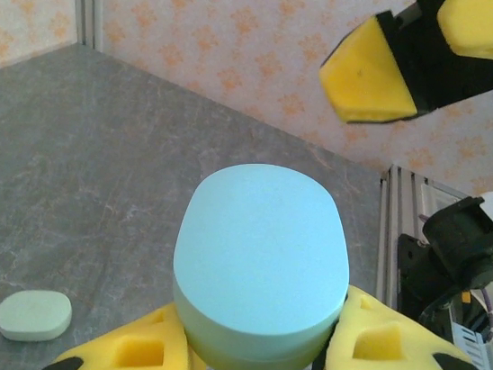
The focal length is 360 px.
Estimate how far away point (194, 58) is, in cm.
75.3
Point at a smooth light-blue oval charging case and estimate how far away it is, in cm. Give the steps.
Position in the image: (261, 283)
Opposite edges: (174, 272), (348, 272)
Span in the image = 348 - 174 = 174 px
Physical span ≈ 3.7 cm
Depth = focal length · physical span / span in the image = 360 · 3.7 / 174 = 7.7 cm
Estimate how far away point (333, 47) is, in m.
0.65
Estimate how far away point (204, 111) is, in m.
0.69
